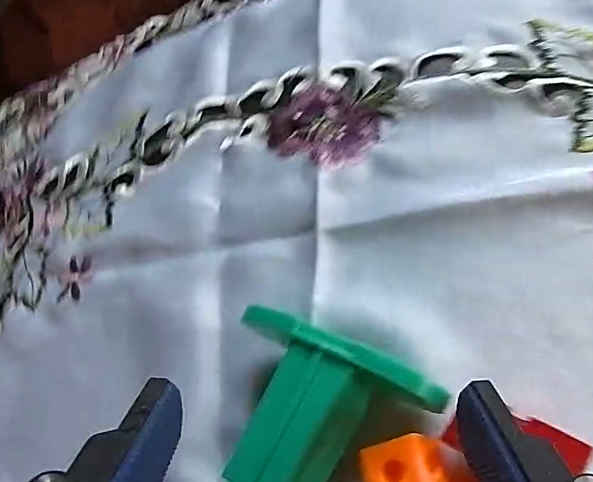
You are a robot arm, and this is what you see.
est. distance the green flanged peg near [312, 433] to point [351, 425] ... 15 millimetres
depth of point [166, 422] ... 99 millimetres
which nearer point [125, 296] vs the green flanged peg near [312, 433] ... the green flanged peg near [312, 433]
